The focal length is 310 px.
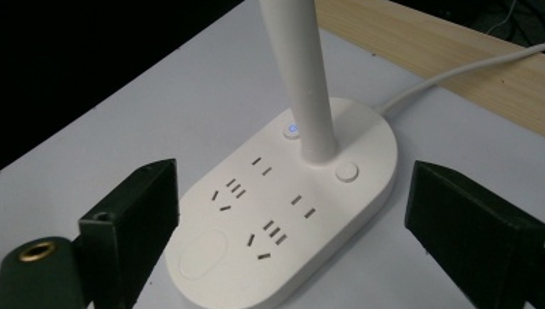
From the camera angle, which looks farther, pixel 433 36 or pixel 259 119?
pixel 433 36

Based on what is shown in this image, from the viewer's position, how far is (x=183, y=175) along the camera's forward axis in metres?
0.275

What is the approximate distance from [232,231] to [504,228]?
158 millimetres

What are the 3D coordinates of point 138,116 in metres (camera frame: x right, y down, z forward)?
(-0.149, -0.042, 0.336)

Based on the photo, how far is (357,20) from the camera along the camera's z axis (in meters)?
0.358

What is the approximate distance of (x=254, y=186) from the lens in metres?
0.214

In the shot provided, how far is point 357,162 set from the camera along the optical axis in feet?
0.672

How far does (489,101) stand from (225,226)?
24.0 centimetres

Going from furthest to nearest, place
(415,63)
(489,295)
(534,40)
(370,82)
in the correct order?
1. (534,40)
2. (415,63)
3. (370,82)
4. (489,295)

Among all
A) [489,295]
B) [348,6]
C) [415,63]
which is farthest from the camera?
[348,6]

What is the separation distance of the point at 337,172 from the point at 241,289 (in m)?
0.094

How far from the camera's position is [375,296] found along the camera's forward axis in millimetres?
187

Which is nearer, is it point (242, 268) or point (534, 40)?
point (242, 268)

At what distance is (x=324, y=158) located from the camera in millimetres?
205

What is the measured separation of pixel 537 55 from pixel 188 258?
13.06 inches

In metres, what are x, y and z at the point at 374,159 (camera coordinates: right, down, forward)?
(0.066, 0.003, 0.203)

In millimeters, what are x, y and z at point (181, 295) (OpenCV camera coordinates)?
(-65, 101, 217)

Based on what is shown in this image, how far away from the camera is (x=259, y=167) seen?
22.1 centimetres

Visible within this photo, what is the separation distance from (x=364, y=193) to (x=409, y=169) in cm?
5.5

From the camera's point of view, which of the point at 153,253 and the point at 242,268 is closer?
the point at 153,253

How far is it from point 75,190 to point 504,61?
1.360 ft

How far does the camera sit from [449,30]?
31.5 centimetres

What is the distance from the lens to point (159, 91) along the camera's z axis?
1.150ft
